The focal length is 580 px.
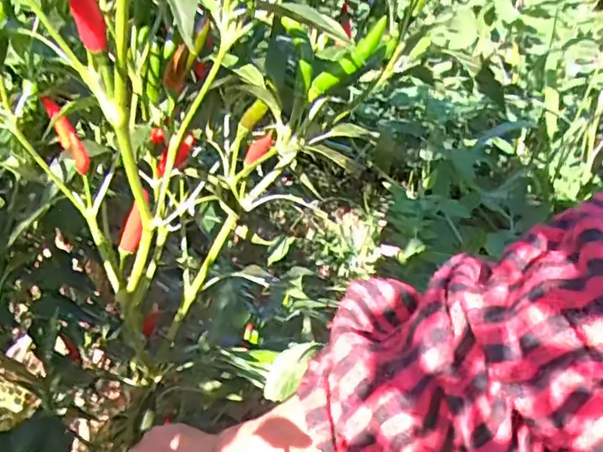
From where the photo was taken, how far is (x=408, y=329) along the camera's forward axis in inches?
11.10

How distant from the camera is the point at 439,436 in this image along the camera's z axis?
0.897 feet

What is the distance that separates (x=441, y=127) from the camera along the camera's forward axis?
1.039 metres

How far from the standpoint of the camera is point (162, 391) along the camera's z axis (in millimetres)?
423

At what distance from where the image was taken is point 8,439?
1.232 feet

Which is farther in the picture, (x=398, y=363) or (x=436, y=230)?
(x=436, y=230)

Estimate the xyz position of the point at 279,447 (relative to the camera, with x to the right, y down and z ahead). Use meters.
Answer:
(-0.012, 0.124, 0.328)

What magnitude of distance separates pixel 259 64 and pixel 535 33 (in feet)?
2.710

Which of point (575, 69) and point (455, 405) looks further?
point (575, 69)

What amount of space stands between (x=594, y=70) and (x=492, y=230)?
418mm

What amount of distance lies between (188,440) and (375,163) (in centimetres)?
79.1

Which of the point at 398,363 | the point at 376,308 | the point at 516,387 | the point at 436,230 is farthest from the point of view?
the point at 436,230

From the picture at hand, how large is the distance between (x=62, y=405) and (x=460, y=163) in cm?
68.7

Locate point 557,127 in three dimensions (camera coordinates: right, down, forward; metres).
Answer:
(0.388, -0.149, 0.885)

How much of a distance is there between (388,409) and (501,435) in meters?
0.057

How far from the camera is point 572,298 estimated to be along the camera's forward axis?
237 millimetres

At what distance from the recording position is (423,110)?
1012mm

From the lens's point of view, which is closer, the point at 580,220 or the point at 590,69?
the point at 580,220

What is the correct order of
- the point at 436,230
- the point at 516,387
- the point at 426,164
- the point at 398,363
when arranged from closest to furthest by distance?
the point at 516,387, the point at 398,363, the point at 436,230, the point at 426,164

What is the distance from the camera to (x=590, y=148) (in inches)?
37.49

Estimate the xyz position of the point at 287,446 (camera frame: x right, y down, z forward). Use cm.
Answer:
(-0.8, 12.3, 32.5)

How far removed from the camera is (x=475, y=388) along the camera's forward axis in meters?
0.268

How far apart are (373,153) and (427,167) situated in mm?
200
